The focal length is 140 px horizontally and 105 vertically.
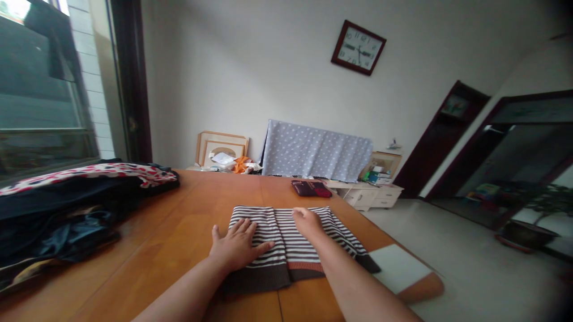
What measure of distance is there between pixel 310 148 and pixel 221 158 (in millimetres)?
967

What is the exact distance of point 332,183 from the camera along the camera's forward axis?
174.2cm

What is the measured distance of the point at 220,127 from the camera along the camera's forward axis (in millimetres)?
1524

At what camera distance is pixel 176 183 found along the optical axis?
636 mm

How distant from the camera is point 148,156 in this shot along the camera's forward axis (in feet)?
4.237

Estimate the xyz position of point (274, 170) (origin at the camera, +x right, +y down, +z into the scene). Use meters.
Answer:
(-0.146, 0.075, 1.575)

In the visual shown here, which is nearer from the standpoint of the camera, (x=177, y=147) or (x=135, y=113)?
(x=135, y=113)

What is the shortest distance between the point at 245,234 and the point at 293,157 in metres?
1.235

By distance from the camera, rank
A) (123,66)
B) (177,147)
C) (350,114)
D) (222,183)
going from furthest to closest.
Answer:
(350,114), (177,147), (123,66), (222,183)

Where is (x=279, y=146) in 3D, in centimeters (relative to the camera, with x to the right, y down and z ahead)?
(-8.6, -25.2, 142.7)

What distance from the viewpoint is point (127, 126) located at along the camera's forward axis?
107.6cm

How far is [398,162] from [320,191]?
237.7 cm

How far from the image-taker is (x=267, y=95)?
1327mm

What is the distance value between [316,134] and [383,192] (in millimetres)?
1475

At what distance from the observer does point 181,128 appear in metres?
1.450

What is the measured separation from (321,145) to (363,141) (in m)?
0.539

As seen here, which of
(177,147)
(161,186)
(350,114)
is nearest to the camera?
(161,186)

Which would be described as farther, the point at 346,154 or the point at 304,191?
the point at 346,154

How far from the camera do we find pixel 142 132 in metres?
1.180

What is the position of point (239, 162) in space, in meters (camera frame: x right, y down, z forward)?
(-0.491, -0.043, 1.441)

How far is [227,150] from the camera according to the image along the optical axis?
5.060 ft

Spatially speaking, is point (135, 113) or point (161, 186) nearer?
point (161, 186)

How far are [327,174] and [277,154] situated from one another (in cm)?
72.8
